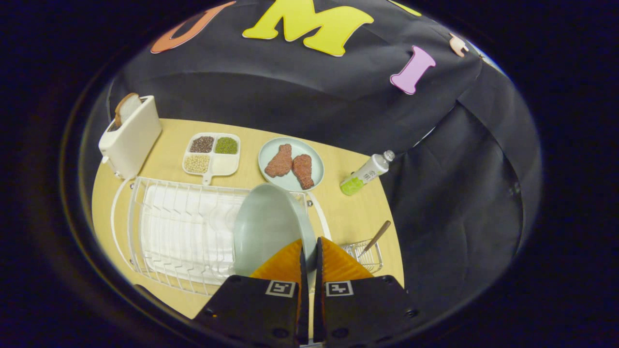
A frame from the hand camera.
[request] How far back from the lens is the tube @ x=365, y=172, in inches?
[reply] 16.4 inches
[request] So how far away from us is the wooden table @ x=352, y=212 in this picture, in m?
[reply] 0.475 metres
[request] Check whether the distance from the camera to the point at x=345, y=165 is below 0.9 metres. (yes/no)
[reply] yes
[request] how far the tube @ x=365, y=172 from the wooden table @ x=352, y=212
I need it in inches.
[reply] 6.1 inches
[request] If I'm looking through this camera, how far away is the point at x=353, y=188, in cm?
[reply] 47.8 centimetres
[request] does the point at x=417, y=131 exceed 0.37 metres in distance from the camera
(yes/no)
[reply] yes
